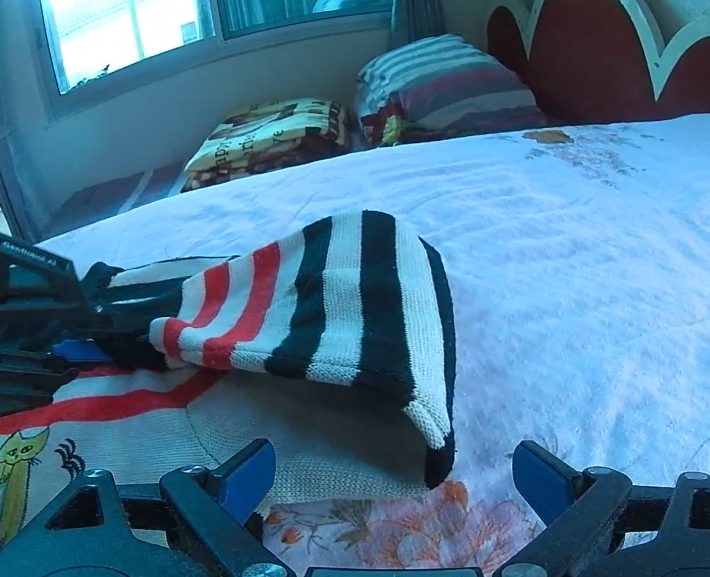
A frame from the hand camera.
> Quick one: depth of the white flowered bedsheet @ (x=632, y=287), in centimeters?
That's 24.4 cm.
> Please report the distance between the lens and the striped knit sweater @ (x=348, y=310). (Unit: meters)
About 0.181 m.
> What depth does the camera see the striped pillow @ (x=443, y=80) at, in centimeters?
Its depth is about 119.9 cm.
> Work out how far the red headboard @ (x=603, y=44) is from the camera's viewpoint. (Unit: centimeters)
100.0 cm.
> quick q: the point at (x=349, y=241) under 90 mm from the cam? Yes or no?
no
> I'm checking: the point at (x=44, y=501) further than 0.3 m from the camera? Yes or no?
no
